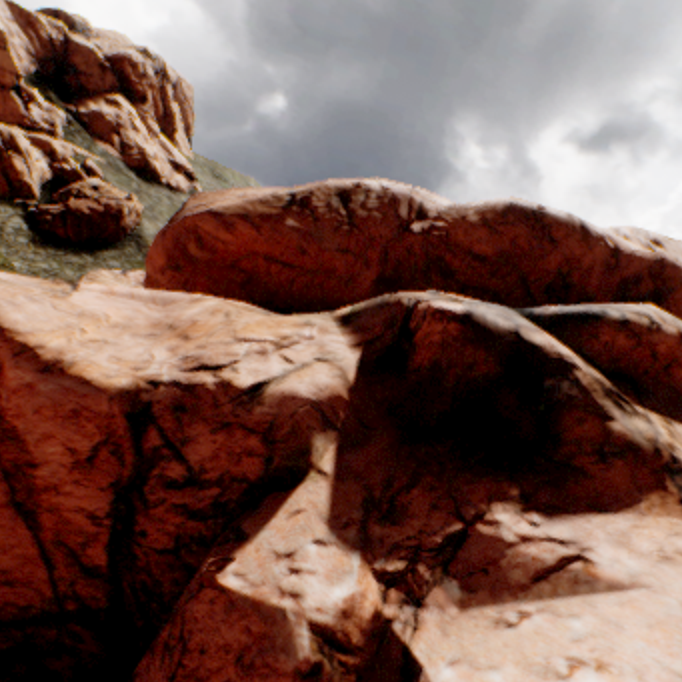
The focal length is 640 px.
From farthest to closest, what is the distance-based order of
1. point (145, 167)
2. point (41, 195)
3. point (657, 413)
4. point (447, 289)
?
point (145, 167), point (41, 195), point (447, 289), point (657, 413)

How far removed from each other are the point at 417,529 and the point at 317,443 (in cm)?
333

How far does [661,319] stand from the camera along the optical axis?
20.7 m

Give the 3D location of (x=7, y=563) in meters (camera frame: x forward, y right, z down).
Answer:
(16.45, -8.28, 5.68)

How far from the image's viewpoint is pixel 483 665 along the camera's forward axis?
1089cm

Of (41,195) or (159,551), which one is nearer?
(159,551)

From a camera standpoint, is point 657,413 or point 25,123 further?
point 25,123

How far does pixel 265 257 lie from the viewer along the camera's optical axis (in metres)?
25.4

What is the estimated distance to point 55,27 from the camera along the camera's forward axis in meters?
82.7

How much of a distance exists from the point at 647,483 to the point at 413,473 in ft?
19.8

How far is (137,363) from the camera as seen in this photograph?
17.6m

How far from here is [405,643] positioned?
11845 millimetres

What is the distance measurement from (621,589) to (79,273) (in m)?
52.1

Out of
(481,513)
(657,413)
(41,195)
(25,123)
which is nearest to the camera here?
(481,513)

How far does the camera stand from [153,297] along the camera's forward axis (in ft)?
70.1

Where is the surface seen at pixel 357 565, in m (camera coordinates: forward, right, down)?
(13.30, 0.36, 4.88)

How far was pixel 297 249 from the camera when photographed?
25.3 m

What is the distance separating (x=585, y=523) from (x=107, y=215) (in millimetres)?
56077

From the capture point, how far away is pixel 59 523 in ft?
53.1

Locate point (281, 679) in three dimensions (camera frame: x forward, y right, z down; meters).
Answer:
(11.01, -1.10, 6.19)

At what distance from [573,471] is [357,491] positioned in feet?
18.6

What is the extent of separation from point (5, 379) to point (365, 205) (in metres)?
14.8

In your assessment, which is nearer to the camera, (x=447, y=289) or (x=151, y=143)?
(x=447, y=289)
